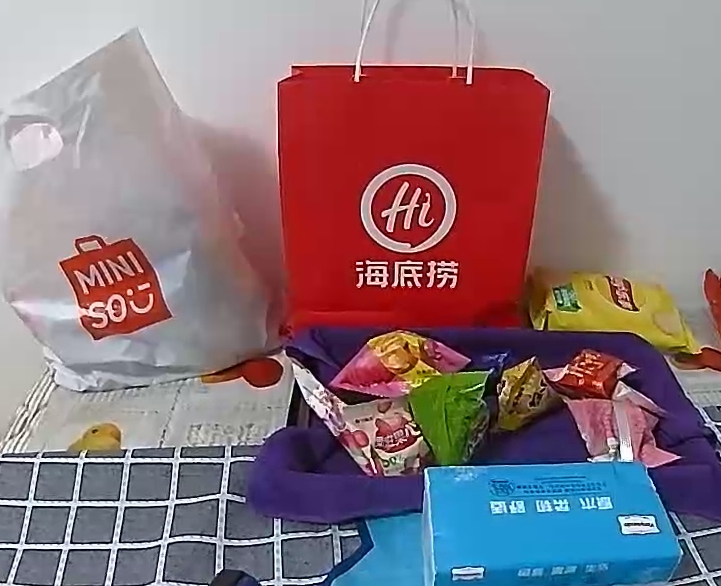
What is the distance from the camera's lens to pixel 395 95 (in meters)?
0.50

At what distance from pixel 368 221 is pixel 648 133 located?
13.24 inches

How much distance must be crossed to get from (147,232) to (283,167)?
128 mm

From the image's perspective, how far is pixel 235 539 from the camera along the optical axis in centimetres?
40.5

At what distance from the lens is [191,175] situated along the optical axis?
511mm

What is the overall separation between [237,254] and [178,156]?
114mm

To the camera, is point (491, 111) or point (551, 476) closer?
point (551, 476)

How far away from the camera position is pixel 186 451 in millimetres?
478

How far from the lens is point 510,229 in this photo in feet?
1.80

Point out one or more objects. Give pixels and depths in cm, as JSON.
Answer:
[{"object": "blue tissue pack", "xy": [547, 536], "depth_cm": 32.6}, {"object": "purple cloth", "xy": [662, 390], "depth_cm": 49.9}]

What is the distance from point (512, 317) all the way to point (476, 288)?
0.05m

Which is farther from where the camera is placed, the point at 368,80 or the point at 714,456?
the point at 368,80

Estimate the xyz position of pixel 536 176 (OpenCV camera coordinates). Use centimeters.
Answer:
(15.0, -10.6, 52.1)

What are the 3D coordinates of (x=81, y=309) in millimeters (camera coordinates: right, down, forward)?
(-264, 5, 536)

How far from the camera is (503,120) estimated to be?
499mm

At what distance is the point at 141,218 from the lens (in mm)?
492

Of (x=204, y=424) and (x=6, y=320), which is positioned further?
(x=6, y=320)

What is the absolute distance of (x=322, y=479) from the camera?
0.41 m
